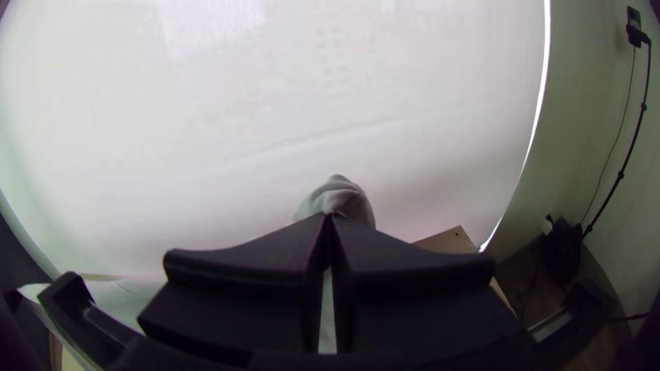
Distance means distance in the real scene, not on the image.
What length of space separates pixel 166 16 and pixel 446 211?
66.4 centimetres

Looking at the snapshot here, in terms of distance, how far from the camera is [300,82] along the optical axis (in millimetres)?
301

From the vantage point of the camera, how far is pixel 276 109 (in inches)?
12.43

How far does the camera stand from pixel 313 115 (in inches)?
13.01

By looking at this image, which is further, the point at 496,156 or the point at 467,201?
the point at 467,201

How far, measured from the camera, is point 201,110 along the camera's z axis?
0.963 ft

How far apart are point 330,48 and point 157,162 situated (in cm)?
32.4

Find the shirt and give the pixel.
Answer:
[339,195]

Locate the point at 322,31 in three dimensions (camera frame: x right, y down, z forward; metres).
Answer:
(-0.008, -0.159, 0.272)

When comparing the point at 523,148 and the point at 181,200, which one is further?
the point at 523,148

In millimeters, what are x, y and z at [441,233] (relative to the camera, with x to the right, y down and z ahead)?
(242, 167, 449)

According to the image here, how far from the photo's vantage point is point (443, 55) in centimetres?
31.4

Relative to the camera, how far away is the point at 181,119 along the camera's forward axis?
0.292 metres

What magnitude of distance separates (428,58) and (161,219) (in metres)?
0.566

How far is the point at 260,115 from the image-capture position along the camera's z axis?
31.5 cm

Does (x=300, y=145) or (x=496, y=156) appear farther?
(x=496, y=156)

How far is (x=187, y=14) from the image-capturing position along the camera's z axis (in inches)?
8.81

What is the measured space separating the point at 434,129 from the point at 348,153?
158mm
